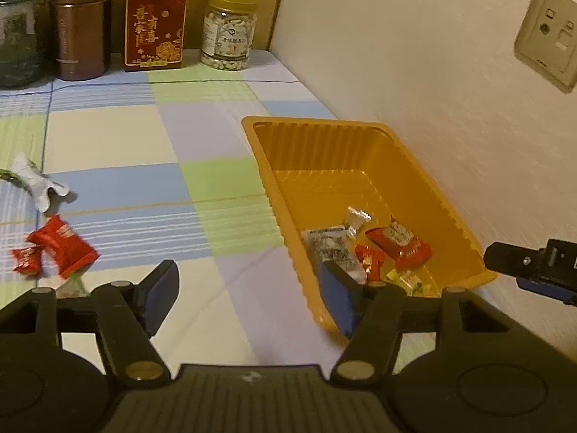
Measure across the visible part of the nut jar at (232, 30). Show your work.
True size ≈ 9.4 cm
Endpoints: (203, 27), (254, 33)
Size in pixels = √((254 - 203)² + (33 - 27)²) = 51 px
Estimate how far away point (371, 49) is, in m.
0.51
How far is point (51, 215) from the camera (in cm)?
33.9
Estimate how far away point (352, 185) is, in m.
0.46
